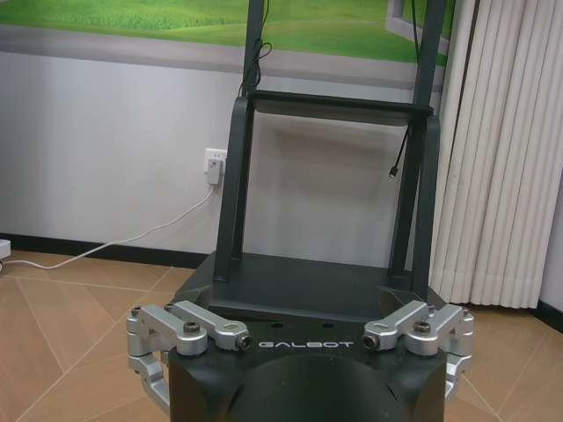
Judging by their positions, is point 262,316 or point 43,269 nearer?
point 262,316

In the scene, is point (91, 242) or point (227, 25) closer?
point (227, 25)

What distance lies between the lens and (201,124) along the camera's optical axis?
118.1cm

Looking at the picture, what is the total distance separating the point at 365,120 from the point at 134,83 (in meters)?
0.779

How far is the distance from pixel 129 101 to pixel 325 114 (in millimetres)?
669

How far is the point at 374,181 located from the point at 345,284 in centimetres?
40.2

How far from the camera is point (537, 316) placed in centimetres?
110.4

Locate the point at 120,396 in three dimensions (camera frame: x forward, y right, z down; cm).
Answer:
(58.9, -26.9, 31.4)

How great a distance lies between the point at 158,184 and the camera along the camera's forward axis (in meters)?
1.216

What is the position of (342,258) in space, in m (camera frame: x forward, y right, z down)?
(1.245, 0.237, 0.159)

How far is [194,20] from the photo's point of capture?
1.128 m

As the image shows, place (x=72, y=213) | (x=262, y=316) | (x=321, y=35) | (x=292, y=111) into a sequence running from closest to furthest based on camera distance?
1. (x=262, y=316)
2. (x=292, y=111)
3. (x=321, y=35)
4. (x=72, y=213)

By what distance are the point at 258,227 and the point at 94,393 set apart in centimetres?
73.6

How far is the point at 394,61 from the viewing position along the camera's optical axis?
3.732ft

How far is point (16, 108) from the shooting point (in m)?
1.182

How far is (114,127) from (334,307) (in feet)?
3.096

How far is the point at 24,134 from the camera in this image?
1197 mm

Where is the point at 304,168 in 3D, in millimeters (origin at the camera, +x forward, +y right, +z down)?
(1198, 97, -159)

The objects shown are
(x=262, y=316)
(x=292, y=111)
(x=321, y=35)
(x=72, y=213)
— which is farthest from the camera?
(x=72, y=213)

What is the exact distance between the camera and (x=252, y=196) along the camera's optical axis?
47.92 inches

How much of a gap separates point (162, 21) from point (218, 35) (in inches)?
7.53

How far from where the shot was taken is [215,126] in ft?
3.877

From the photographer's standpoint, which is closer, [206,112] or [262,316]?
[262,316]
